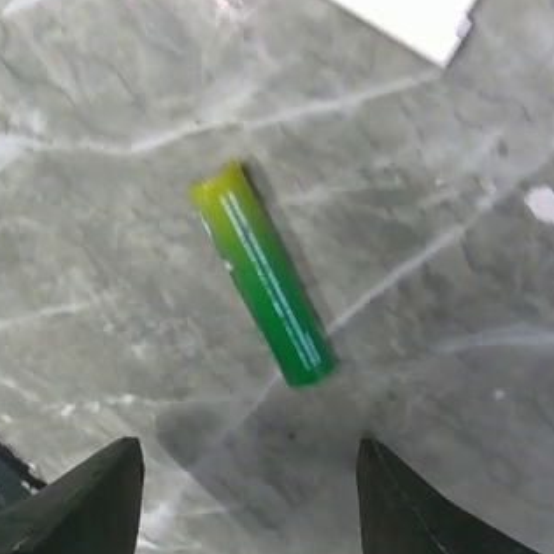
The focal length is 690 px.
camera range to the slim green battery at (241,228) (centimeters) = 12
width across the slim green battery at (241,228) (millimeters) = 11
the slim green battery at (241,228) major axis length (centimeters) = 4
